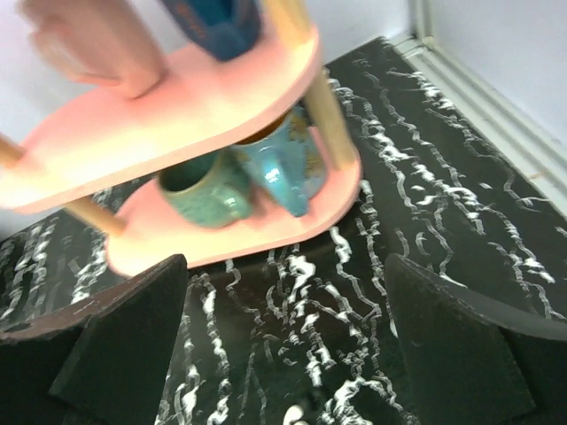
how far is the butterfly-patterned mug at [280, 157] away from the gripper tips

roughly 20.1 cm

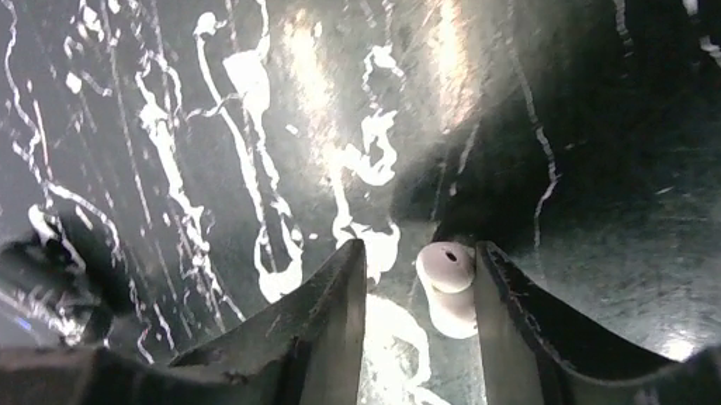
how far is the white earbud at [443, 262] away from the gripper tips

roughly 1.0 cm

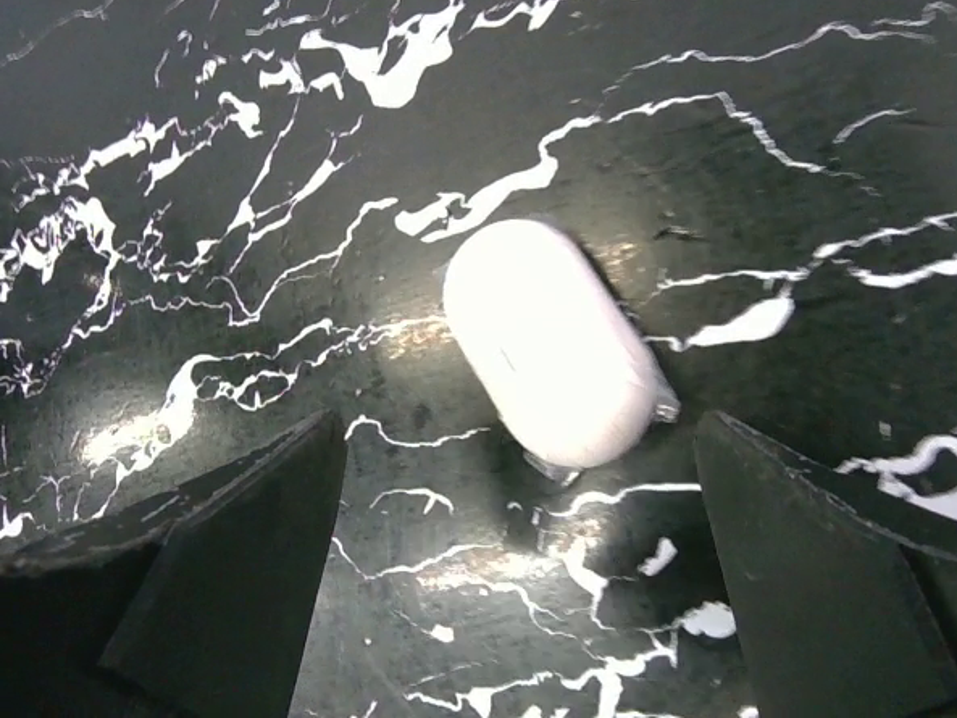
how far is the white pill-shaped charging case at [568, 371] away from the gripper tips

roughly 1.8 cm

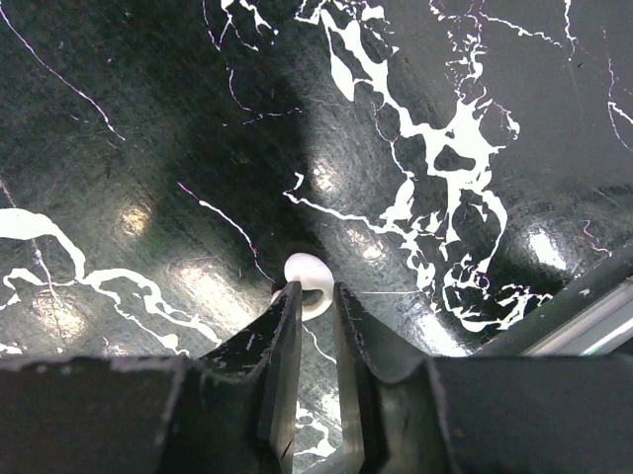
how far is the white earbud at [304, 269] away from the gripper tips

roughly 1.2 cm

